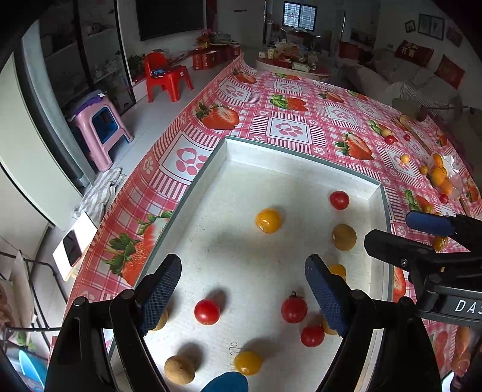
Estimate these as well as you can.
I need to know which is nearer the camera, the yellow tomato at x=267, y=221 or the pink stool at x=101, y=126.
The yellow tomato.

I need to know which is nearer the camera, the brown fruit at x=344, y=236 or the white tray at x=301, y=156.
The brown fruit.

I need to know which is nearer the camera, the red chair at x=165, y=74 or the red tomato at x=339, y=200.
The red tomato.

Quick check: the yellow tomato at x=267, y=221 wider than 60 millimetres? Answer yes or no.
No.

